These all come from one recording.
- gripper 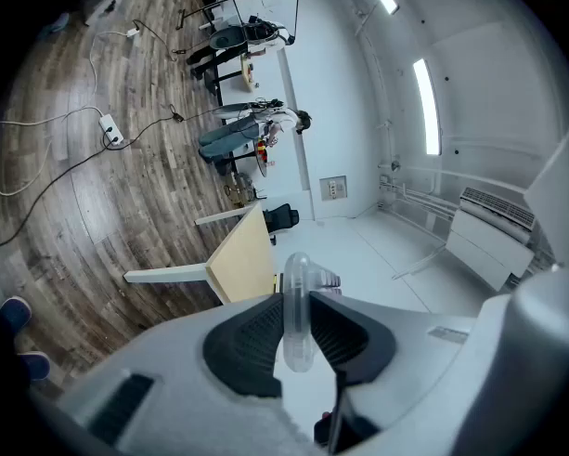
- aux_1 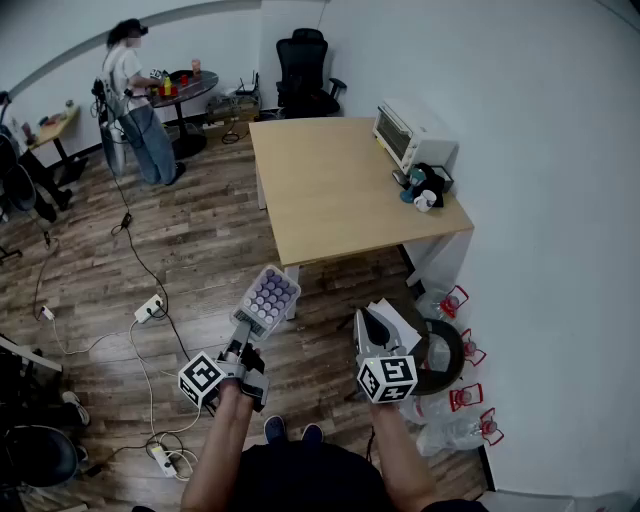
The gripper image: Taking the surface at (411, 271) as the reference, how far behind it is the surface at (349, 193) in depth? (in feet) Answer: Approximately 4.6 ft.
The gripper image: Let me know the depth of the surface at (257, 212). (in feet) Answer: Approximately 4.0 ft.
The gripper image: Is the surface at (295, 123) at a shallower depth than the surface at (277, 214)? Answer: Yes.
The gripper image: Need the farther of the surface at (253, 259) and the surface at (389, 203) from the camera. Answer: The surface at (389, 203).
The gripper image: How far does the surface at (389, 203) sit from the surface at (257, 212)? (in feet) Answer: Approximately 8.8 ft.
